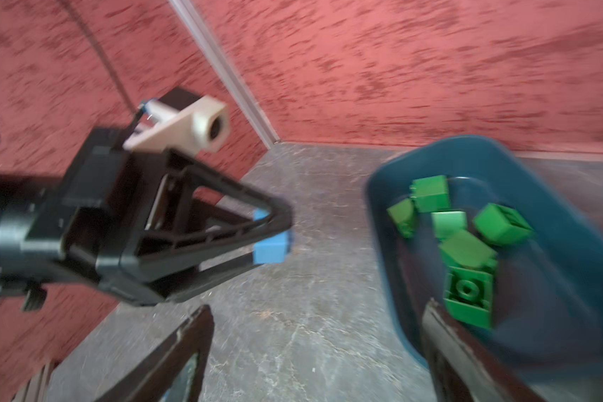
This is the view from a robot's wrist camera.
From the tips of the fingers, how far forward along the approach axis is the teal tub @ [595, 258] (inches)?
2.8
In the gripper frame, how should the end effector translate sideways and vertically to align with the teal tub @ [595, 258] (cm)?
21.2 right and 3.9 down
